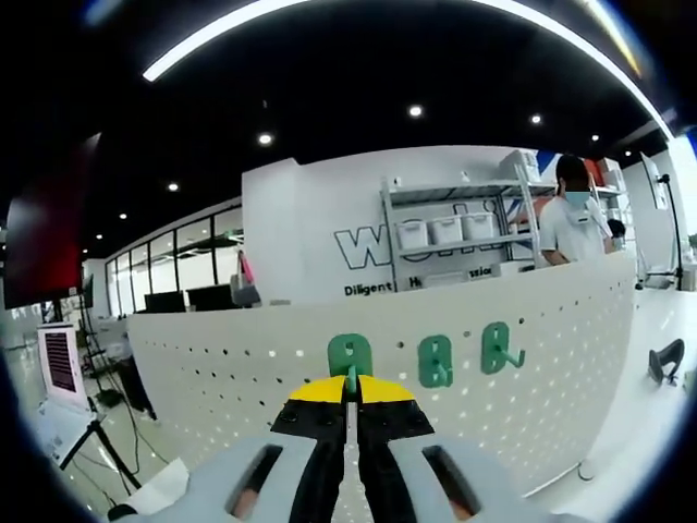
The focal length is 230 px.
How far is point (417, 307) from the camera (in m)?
0.158
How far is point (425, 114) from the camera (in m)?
2.266
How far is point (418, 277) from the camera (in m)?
2.463
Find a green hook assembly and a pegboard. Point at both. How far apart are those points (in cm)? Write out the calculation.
Green hook assembly: pixel (350, 356), depth ≈ 12.2 cm
Pegboard: pixel (523, 381), depth ≈ 14.6 cm
Gap across the image ≈ 16.4 cm
Depth gap = 14.6 − 12.2 = 2.4 cm
Distance = √(gap across the image² + depth gap²) = √(16.4² + 2.4²) = 16.6 cm
